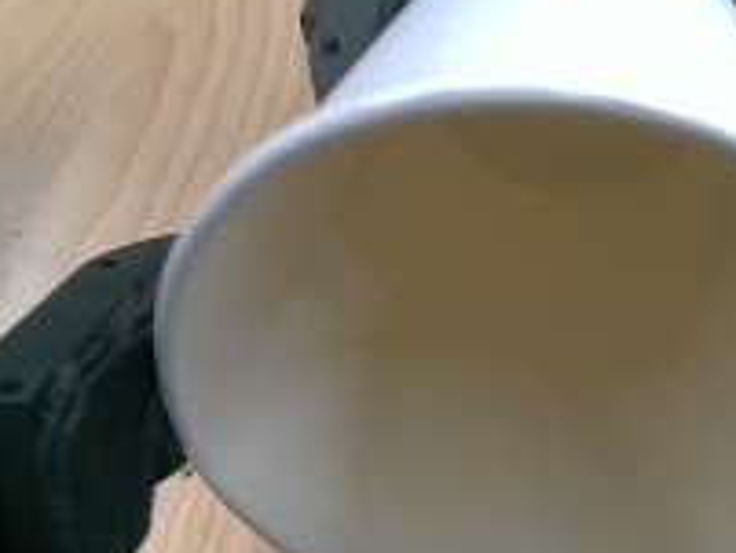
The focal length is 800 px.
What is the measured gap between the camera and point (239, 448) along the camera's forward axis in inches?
3.35

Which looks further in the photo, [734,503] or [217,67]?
[217,67]

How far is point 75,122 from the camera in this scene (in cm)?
27.5

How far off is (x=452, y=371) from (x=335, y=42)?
49 millimetres

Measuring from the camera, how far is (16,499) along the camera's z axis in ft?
0.226

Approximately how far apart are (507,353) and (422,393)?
1.5 cm

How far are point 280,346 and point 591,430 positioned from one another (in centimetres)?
4.1

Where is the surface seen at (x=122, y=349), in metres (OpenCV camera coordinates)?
(-0.022, 0.007, 0.075)

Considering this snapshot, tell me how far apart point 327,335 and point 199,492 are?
13.0 centimetres

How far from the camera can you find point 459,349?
10.9 cm

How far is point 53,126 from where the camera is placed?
27.2cm

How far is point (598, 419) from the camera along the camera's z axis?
3.92 inches

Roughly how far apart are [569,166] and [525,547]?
0.243ft

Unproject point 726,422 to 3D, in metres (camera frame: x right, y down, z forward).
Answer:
(0.041, 0.017, 0.087)

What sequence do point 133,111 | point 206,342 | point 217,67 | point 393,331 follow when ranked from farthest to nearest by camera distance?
point 217,67
point 133,111
point 393,331
point 206,342

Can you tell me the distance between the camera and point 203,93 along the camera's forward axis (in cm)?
30.3

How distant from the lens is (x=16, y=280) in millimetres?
233

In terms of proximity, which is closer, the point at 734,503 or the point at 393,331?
the point at 734,503

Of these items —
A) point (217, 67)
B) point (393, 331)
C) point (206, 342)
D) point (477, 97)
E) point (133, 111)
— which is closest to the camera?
point (477, 97)

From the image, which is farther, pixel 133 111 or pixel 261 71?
pixel 261 71

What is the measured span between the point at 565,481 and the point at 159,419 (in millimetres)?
49

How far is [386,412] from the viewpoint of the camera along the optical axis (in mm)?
99

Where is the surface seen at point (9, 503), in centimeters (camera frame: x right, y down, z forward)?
(-3.0, 1.9, 6.9)
